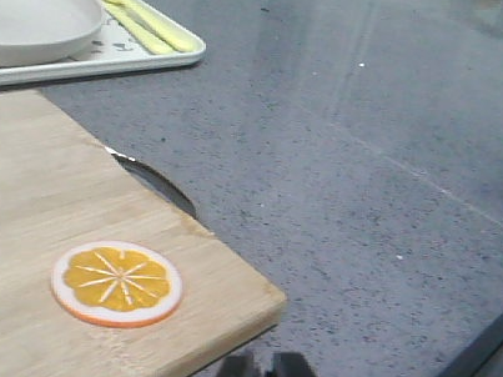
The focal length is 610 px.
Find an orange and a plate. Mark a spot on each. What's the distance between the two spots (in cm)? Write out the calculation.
Orange: pixel (109, 282), depth ≈ 27.9 cm
Plate: pixel (15, 23), depth ≈ 53.2 cm
Gap across the image ≈ 25.5 cm
Depth gap = 53.2 - 27.9 = 25.3 cm
Total distance = √(gap across the image² + depth gap²) = √(25.5² + 25.3²) = 35.9 cm
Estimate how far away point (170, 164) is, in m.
0.409
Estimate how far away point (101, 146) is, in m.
0.373
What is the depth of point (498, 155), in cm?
54.4
